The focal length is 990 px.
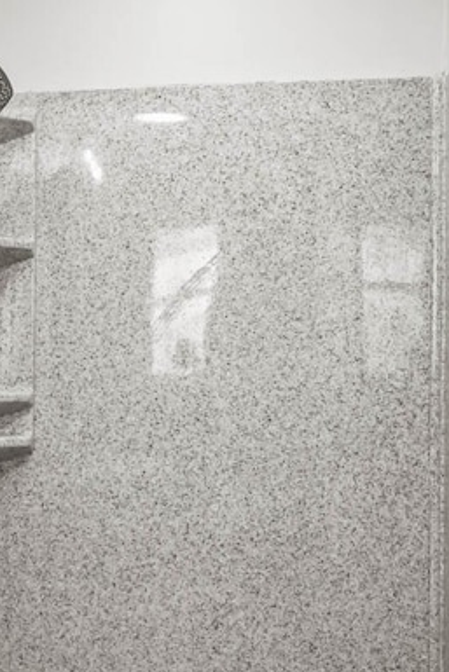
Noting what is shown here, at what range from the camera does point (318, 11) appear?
265 cm

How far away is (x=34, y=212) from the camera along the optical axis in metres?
2.60

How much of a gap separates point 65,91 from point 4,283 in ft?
1.65

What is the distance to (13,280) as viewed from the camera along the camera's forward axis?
2580 millimetres

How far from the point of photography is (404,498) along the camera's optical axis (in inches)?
97.2

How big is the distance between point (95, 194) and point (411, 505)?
3.65ft

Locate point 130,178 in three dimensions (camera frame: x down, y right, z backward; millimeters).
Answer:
(-380, -238, -2603)

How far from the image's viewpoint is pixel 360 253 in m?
2.55

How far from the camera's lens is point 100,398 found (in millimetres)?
2534

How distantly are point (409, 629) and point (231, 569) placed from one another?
0.47 metres

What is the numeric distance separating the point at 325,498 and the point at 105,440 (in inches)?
22.7

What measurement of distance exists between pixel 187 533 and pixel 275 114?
1056 millimetres

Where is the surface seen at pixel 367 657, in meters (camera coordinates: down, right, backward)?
(0.80, 0.36, -2.42)

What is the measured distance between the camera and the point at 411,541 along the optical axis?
2.46m

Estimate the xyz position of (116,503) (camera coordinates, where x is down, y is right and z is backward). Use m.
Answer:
(0.43, -0.28, -2.50)

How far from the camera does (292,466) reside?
249 centimetres

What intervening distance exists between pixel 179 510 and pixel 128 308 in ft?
1.73

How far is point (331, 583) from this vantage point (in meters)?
2.45
